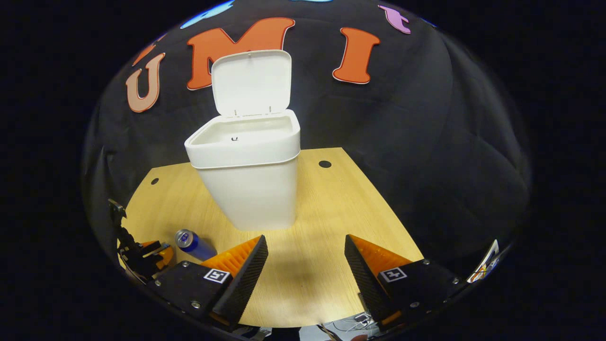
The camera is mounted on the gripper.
### which one closer to camera, pixel (390, 184) or pixel (344, 216)?
pixel (344, 216)

### From the camera, how far is pixel (272, 241)? Round it. Don't use digits.
thirty-four centimetres

### Say how much deeper pixel (363, 201) sits than pixel (248, 78). Round it. Don't use digits.
nineteen centimetres

### Which is further into the scene, pixel (287, 231) or pixel (266, 166)?
pixel (287, 231)

